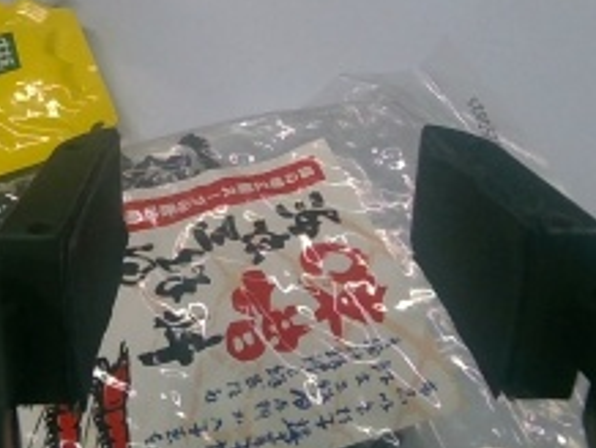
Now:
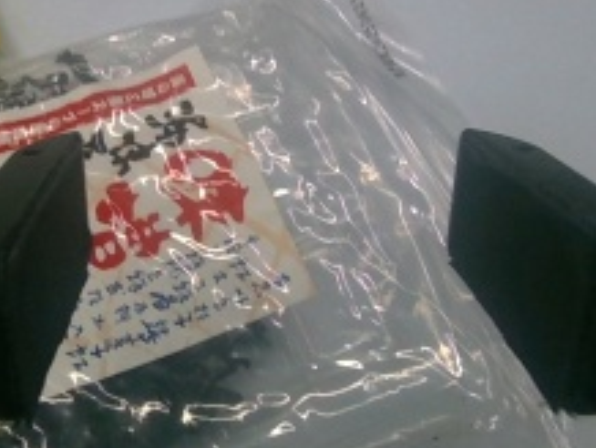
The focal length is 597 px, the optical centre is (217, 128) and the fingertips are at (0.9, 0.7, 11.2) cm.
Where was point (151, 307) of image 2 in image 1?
[292, 405]
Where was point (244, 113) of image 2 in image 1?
[377, 209]
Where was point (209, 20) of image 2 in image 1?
[331, 113]
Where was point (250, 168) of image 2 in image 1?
[387, 266]
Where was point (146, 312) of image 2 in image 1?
[286, 410]
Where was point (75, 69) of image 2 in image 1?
[202, 153]
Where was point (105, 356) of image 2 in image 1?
out of view
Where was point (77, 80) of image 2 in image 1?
[202, 164]
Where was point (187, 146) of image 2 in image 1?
[321, 239]
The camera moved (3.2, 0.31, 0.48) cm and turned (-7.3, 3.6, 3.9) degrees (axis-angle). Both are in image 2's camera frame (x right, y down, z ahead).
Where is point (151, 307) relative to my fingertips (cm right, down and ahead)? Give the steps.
In image 1: (292, 405)
Lens distortion: small
With the camera's turn undone = (292, 405) rotated by (7.3, -3.6, -3.9) degrees = (267, 312)
Disparity in x = 267 − 151 = 116 px
Pixels from centre = 267 − 217 = 50 px
Depth = (focal length × move right − pixels from centre × move ahead) / disparity = (597 × 3.2 − 50 × 0.48) / 116 = (1910.4 − 24) / 116 = 1886.4 / 116 = 16.3 cm
Right of the camera = (x − centre x) × depth / focal length = (151 − 217) × 16.3 / 597 = -1.8 cm
Down from the camera = (y − centre y) × depth / focal length = (307 − 128) × 16.3 / 597 = 4.9 cm
Offset = (right, down, depth) − fingertips = (-1.8, 4.9, 16.3) − (0.9, 0.7, 11.2) = (-2.7, 4.2, 5.1) cm
Is that point where the fingertips would close? no
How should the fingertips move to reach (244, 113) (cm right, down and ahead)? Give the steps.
In image 1: (377, 209)
Lens distortion: small
With the camera's turn undone = (377, 209) rotated by (7.3, -3.6, -3.9) degrees = (339, 122)
Disparity in x = 339 − 244 = 95 px
Pixels from centre = 339 − 217 = 122 px
Depth = (focal length × move right − pixels from centre × move ahead) / disparity = (597 × 3.2 − 122 × 0.48) / 95 = (1910.4 − 58.56) / 95 = 1851.84 / 95 = 19.5 cm
Right of the camera = (x − centre x) × depth / focal length = (244 − 217) × 19.5 / 597 = 0.9 cm
Down from the camera = (y − centre y) × depth / focal length = (113 − 128) × 19.5 / 597 = -0.5 cm
Offset = (right, down, depth) − fingertips = (0.9, -0.5, 19.5) − (0.9, 0.7, 11.2) = (0.0, -1.2, 8.3) cm
Is that point where the fingertips would close? no
